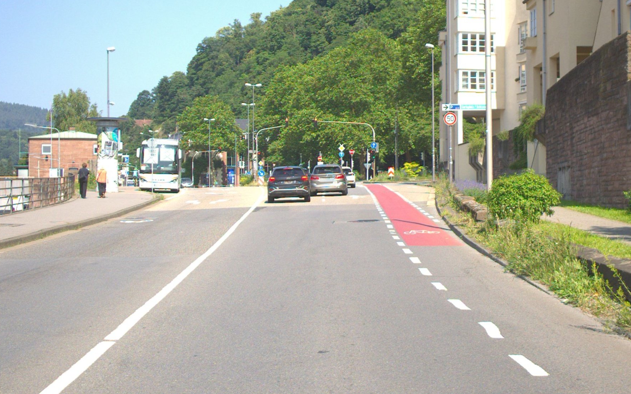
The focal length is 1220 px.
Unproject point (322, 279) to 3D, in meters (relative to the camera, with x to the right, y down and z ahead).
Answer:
(0.09, 1.12, 16.68)

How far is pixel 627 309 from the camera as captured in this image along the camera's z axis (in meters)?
11.4

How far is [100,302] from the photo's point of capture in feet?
46.1

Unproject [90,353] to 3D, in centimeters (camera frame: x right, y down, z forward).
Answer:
(-184, 128, 999)

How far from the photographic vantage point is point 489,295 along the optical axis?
14827 millimetres

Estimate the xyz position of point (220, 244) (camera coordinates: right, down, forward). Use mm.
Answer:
(-1889, 947, 24332)

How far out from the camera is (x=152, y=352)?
10.1 meters

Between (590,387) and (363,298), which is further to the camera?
(363,298)

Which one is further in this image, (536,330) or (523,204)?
(523,204)

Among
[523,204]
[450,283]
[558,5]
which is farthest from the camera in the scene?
[558,5]

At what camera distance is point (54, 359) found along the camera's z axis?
9664mm

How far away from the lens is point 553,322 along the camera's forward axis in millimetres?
12184

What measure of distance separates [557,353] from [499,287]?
5362 millimetres

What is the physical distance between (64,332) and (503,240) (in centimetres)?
1123

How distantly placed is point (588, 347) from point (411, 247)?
40.2ft

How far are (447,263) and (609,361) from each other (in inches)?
362

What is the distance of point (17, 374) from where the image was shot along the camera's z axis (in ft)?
29.6

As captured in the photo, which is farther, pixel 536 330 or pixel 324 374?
pixel 536 330

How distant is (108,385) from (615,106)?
81.2ft

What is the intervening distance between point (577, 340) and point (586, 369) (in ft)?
5.20

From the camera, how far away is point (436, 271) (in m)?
17.9

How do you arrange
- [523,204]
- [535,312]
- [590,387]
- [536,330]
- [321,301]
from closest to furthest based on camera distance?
1. [590,387]
2. [536,330]
3. [535,312]
4. [321,301]
5. [523,204]

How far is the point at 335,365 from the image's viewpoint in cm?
965
